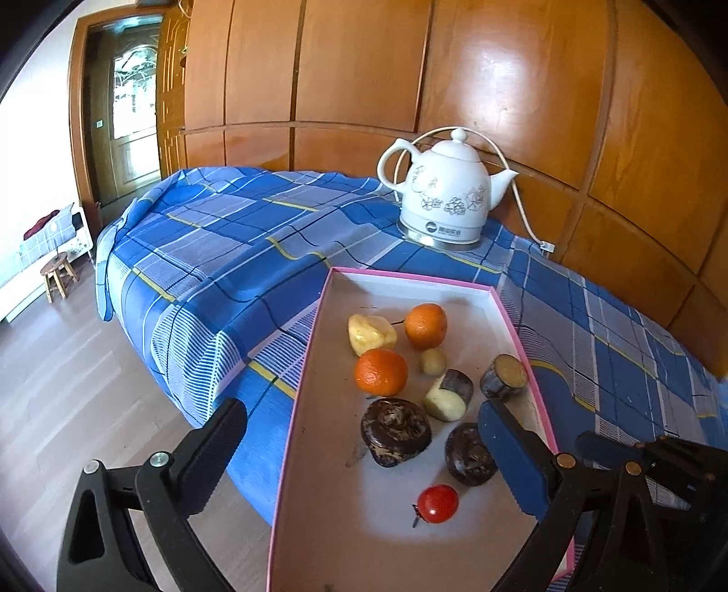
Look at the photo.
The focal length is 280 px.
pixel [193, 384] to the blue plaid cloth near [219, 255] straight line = 215 mm.
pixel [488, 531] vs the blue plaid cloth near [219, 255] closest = Pixel [488, 531].
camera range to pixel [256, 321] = 246 mm.
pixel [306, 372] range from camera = 199 mm.
